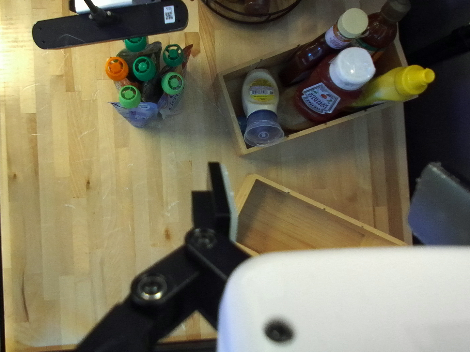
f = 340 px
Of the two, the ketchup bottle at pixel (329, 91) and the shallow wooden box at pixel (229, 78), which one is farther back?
shallow wooden box

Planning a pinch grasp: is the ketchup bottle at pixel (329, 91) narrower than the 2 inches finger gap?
no

